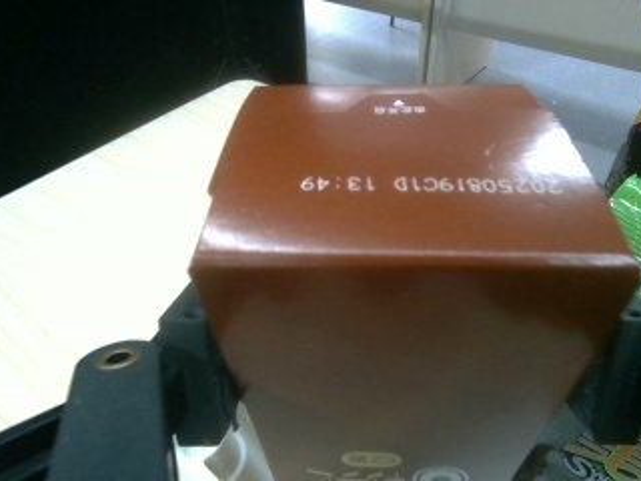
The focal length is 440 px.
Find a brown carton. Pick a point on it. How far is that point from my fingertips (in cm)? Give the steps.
Where the fingertips would meet: at (386, 266), depth ≈ 11.2 cm
Brown carton: at (409, 271), depth ≈ 5.4 cm
Forward = object depth - fingertip depth = 5.4 - 11.2 = -5.8 cm
Right of the fingertips ≈ -0.2 cm
Down from the fingertips ≈ -0.3 cm
Distance = sqrt(forward^2 + right^2 + down^2) = sqrt((-5.8)^2 + (-0.2)^2 + (-0.3)^2) = 5.8 cm
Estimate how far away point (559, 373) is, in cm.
7.0
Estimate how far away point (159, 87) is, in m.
1.199
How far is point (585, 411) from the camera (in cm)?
7.7
